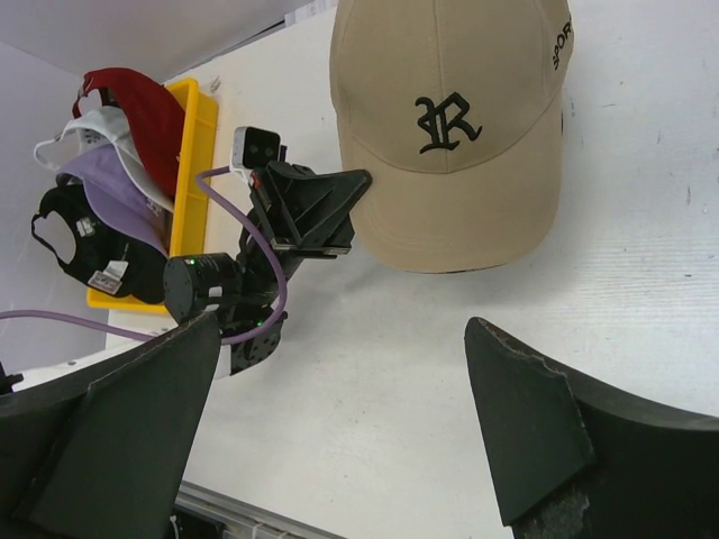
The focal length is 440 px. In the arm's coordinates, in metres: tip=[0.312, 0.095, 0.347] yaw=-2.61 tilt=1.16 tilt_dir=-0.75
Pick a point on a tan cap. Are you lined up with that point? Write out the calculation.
Tan cap: at (447, 84)
Spot straight below the gripper: (542, 347)
Offset right in the picture ≈ -0.005 m
Offset up in the picture ≈ 0.162 m
Picture right, in the arm's axes = (cos(yaw), sin(yaw)) = (cos(-2.61), sin(-2.61)) = (-0.862, -0.507)
Picture up, in the arm's axes = (-sin(yaw), cos(yaw)) = (0.507, -0.862)
Move = offset right × picture right + offset up × picture up = -0.005 × (-0.862, -0.507) + 0.162 × (0.507, -0.862) = (0.086, -0.137) m
New position = tip + move = (0.312, 0.095) + (0.086, -0.137) = (0.398, -0.042) m
Length of the move = √(0.086² + (-0.137)²) = 0.162 m
Lined up (within 0.02 m)? 0.162 ≥ 0.02, so no
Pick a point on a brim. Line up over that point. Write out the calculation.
Brim: at (475, 218)
Spot straight below the gripper: (542, 347)
Offset right in the picture ≈ -0.011 m
Offset up in the picture ≈ 0.090 m
Picture right, in the arm's axes = (cos(yaw), sin(yaw)) = (cos(-2.61), sin(-2.61)) = (-0.862, -0.507)
Picture up, in the arm's axes = (-sin(yaw), cos(yaw)) = (0.507, -0.862)
Move = offset right × picture right + offset up × picture up = -0.011 × (-0.862, -0.507) + 0.090 × (0.507, -0.862) = (0.055, -0.072) m
New position = tip + move = (0.312, 0.095) + (0.055, -0.072) = (0.367, 0.023) m
Length of the move = √(0.055² + (-0.072)²) = 0.091 m
Lined up to begin with (within 0.02 m)? 0.091 ≥ 0.02, so no
